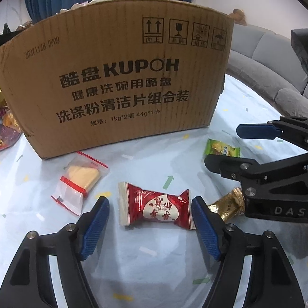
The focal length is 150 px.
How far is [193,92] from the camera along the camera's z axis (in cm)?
14.1

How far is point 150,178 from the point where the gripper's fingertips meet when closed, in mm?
20

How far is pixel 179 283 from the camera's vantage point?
0.078m

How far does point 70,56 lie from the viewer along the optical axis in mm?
80

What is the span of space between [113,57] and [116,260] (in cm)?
16.0

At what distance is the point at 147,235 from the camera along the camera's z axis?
0.105 m

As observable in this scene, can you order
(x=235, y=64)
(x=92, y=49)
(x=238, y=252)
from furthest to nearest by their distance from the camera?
(x=235, y=64) → (x=92, y=49) → (x=238, y=252)

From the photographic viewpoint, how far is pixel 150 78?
0.387 feet

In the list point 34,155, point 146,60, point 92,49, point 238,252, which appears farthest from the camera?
point 34,155

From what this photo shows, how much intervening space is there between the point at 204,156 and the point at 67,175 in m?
0.149

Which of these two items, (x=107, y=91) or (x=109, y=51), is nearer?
(x=109, y=51)

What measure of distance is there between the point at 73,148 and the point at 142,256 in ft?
0.441

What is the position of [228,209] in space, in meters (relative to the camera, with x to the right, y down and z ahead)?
(0.067, 0.049, 0.113)

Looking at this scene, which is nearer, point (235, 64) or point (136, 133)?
point (136, 133)

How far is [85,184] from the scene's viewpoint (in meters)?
0.123

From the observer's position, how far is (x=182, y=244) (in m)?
0.100

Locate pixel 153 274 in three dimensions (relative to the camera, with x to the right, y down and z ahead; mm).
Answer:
(0, 92, 84)

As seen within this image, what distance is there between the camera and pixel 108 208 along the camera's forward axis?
11.2cm

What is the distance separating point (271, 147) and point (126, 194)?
220 millimetres

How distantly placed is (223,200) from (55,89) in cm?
18.0

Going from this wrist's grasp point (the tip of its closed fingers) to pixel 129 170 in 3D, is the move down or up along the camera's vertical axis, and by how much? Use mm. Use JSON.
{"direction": "up", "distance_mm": 24}

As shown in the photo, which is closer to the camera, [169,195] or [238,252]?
[238,252]

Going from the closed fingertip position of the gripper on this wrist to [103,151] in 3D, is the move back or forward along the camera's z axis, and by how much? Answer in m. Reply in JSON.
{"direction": "forward", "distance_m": 0.030}

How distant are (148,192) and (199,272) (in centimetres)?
8.1

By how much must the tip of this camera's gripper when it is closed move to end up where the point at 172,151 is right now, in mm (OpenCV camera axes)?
(25, -44, 33)

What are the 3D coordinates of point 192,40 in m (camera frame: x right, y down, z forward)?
(0.034, -0.099, 0.095)

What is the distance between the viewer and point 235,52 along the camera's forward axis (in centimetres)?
81.9
